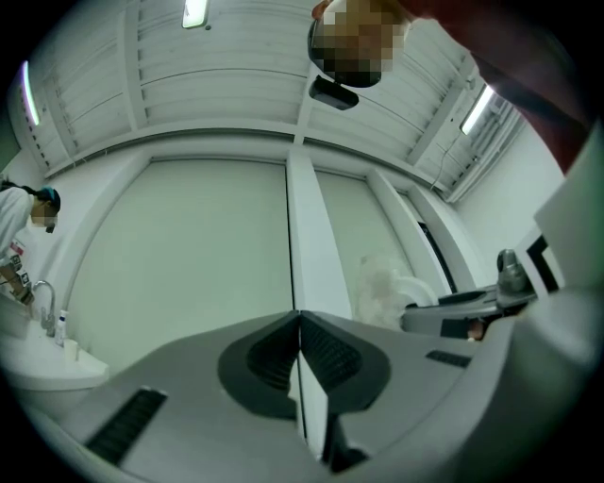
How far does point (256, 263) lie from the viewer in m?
0.83

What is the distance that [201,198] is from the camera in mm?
956

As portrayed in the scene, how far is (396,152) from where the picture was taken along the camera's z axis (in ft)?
4.67

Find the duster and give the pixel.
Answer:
[382,282]

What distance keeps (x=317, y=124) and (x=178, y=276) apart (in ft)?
5.65

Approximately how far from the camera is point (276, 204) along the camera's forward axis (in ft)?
3.60

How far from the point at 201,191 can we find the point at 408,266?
1926 millimetres

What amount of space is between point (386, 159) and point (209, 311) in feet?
7.41

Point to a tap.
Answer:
(42, 320)

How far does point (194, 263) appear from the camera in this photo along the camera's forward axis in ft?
2.39

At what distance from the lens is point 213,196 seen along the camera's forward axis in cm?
99.3

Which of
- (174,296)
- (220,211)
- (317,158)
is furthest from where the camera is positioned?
(317,158)

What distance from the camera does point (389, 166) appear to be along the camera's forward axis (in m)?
1.60

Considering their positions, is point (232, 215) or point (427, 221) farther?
point (427, 221)

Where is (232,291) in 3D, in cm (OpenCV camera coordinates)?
(-37.8, 26.1, 71.4)

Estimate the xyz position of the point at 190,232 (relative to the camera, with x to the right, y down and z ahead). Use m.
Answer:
(-0.746, -0.073, 0.809)

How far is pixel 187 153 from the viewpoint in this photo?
1.08m

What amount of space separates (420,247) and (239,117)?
2077 millimetres

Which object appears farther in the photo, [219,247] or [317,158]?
[317,158]
